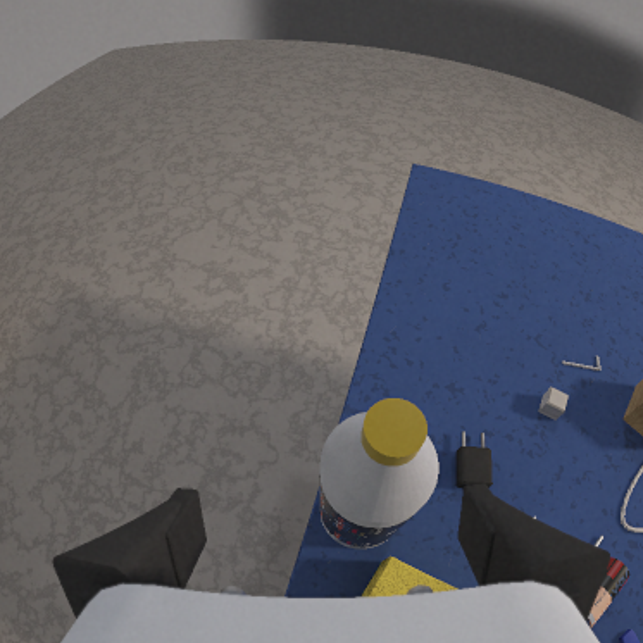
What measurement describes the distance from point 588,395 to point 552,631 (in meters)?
0.434

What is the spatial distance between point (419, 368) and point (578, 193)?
2.349m

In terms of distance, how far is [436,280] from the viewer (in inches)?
19.23

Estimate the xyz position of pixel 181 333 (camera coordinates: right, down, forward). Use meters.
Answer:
(-0.495, 0.040, 1.419)

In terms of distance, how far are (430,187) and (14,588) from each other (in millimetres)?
1510

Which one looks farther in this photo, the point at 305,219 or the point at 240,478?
the point at 305,219

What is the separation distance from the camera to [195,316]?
1467 millimetres

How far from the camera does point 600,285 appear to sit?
49.5cm

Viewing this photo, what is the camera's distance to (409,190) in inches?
23.87

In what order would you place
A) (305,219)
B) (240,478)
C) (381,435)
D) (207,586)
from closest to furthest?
(381,435)
(207,586)
(240,478)
(305,219)

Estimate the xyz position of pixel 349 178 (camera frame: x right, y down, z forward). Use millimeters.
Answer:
(137, -726, 2025)

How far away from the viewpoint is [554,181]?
84.26 inches

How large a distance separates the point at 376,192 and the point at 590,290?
158.0 centimetres

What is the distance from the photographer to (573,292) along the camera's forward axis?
48.4 cm

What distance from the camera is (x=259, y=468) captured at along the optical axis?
44.38 inches

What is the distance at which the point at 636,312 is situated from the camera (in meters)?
0.466

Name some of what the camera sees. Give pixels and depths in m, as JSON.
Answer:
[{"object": "block", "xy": [554, 404], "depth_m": 0.360}, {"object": "plug", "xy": [473, 464], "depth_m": 0.330}, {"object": "battery", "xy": [609, 588], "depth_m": 0.236}, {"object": "bottle", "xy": [371, 480], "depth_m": 0.196}]
